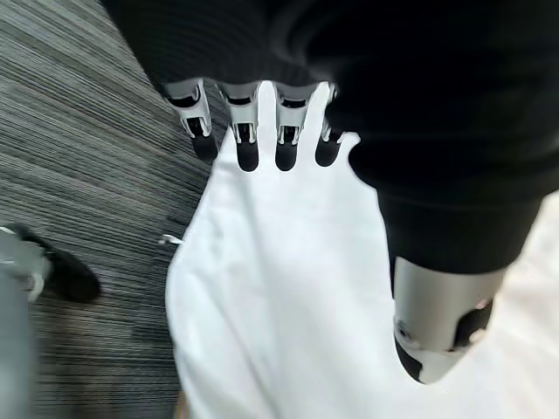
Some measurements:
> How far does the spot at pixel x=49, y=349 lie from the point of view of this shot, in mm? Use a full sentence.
From where the picture was taken, the spot at pixel x=49, y=349 is about 509 mm away.
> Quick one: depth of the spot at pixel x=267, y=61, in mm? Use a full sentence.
Looking through the camera, the spot at pixel x=267, y=61 is about 64 mm away.
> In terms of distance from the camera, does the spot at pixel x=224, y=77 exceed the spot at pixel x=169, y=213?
nope
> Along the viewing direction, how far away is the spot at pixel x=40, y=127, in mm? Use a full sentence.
The camera's distance to the spot at pixel x=40, y=127 comes out to 549 mm.
